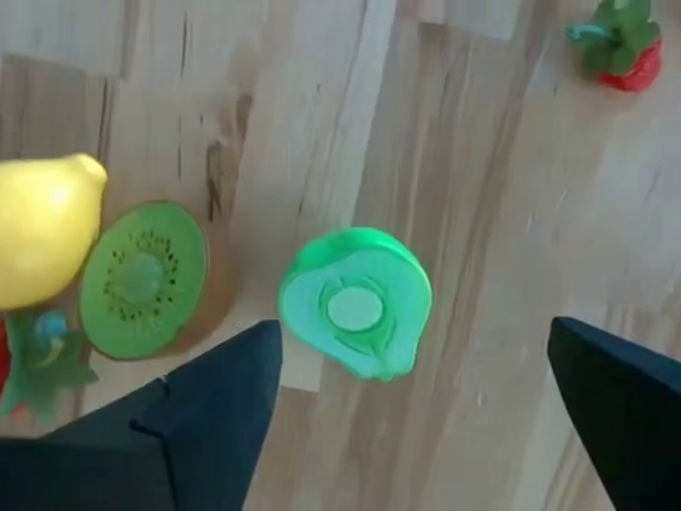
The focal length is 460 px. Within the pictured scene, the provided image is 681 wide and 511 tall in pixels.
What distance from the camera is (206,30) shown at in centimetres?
16.3

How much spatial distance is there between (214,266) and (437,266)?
78mm

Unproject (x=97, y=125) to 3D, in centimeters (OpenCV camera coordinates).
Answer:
(-8.4, -4.5, 16.7)

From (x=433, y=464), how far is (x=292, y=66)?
0.158m

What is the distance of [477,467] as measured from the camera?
0.175 m

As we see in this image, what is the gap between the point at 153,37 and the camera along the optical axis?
0.536 feet

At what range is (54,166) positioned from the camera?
0.482 feet

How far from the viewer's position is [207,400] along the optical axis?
0.229 ft

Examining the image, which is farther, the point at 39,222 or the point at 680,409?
the point at 39,222

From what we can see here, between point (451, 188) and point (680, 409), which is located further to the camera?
point (451, 188)

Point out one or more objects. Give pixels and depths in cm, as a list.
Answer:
- kiwi slice (142, 278): 13.9 cm
- yellow lemon (10, 232): 13.5 cm

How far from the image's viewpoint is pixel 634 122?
0.528 feet

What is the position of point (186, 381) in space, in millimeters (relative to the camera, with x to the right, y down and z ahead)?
(-24, 20, 74)

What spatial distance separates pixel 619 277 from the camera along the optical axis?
0.167 meters

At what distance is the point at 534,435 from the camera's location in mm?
173

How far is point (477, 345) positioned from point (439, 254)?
0.038 metres

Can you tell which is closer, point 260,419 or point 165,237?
point 260,419
